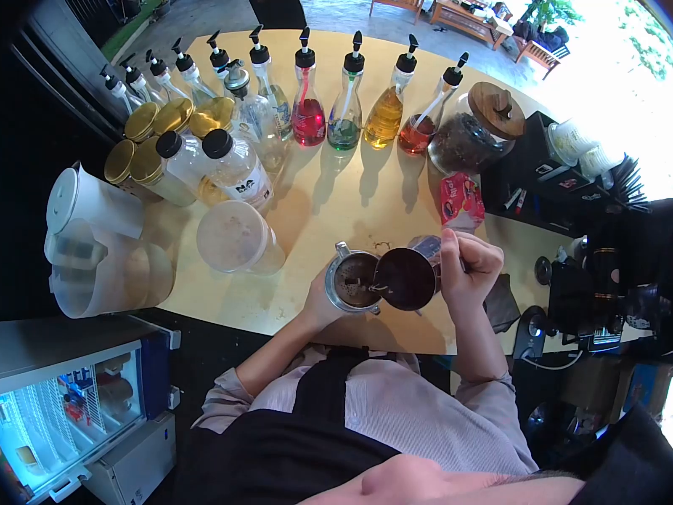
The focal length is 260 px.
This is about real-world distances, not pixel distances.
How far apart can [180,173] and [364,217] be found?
367 mm

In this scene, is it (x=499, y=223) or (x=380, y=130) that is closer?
(x=380, y=130)

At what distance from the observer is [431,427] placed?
210 mm

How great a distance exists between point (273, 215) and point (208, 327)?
3.916 feet

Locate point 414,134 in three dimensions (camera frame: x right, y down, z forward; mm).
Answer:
(164, -253, 493)

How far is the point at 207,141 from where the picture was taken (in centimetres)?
28.8

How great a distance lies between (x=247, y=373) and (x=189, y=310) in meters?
0.20

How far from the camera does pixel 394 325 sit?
494 mm

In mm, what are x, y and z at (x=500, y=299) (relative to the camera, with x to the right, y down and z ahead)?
(373, 104, 496)

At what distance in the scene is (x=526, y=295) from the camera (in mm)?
517

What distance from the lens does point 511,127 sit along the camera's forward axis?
0.34m

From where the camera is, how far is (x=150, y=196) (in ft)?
1.64

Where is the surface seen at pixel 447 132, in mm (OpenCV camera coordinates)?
(230, -252, 464)

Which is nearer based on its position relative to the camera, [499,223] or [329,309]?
[329,309]

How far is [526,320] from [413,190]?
1.433 ft

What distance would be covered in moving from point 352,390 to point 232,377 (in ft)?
0.79

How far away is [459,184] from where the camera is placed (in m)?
0.48

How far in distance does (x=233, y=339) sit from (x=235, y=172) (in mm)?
1316

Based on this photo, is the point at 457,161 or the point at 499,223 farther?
the point at 499,223

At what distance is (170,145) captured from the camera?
287 mm

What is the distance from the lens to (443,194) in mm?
514
